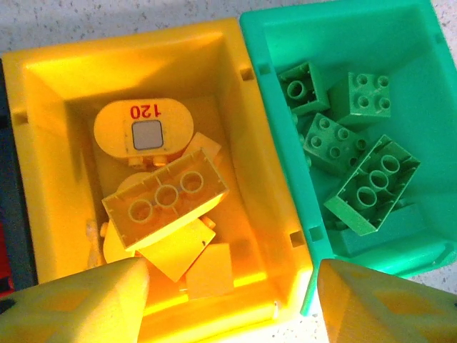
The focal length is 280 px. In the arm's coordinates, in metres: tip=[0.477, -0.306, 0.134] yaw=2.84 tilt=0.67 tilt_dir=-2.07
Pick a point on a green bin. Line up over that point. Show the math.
Green bin: pixel (428, 93)
Going straight down, the gripper lands at: (212, 249)
Error right in the picture ≈ 0.130 m
Error up in the picture ≈ 0.096 m
Picture right, in the arm's axes = (cos(yaw), sin(yaw)) = (cos(2.84), sin(2.84)) = (-0.955, 0.297)
Picture up, in the arm's axes = (-sin(yaw), cos(yaw)) = (-0.297, -0.955)
Move = error right × picture right + error up × picture up = 0.130 × (-0.955, 0.297) + 0.096 × (-0.297, -0.955) = (-0.153, -0.053) m
New position = tip + move = (0.477, -0.306) + (-0.153, -0.053) = (0.324, -0.359) m
Length of the move = √((-0.153)² + (-0.053)²) = 0.162 m
Lined up before moving (within 0.02 m)? 0.162 ≥ 0.02, so no
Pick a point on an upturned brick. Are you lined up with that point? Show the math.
Upturned brick: pixel (166, 198)
Going straight down, the gripper lands at: (212, 249)
Error right in the picture ≈ -0.028 m
Error up in the picture ≈ 0.029 m
Picture right, in the arm's axes = (cos(yaw), sin(yaw)) = (cos(2.84), sin(2.84)) = (-0.955, 0.297)
Picture up, in the arm's axes = (-sin(yaw), cos(yaw)) = (-0.297, -0.955)
Move = error right × picture right + error up × picture up = -0.028 × (-0.955, 0.297) + 0.029 × (-0.297, -0.955) = (0.018, -0.036) m
New position = tip + move = (0.477, -0.306) + (0.018, -0.036) = (0.495, -0.342) m
Length of the move = √(0.018² + (-0.036)²) = 0.040 m
Lined up (within 0.02 m)? 0.040 ≥ 0.02, so no
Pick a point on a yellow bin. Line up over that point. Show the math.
Yellow bin: pixel (50, 179)
Going straight down, the gripper lands at: (212, 249)
Error right in the picture ≈ -0.082 m
Error up in the picture ≈ 0.036 m
Picture right, in the arm's axes = (cos(yaw), sin(yaw)) = (cos(2.84), sin(2.84)) = (-0.955, 0.297)
Picture up, in the arm's axes = (-sin(yaw), cos(yaw)) = (-0.297, -0.955)
Move = error right × picture right + error up × picture up = -0.082 × (-0.955, 0.297) + 0.036 × (-0.297, -0.955) = (0.068, -0.059) m
New position = tip + move = (0.477, -0.306) + (0.068, -0.059) = (0.545, -0.365) m
Length of the move = √(0.068² + (-0.059)²) = 0.090 m
Lined up before moving (within 0.02 m)? 0.090 ≥ 0.02, so no
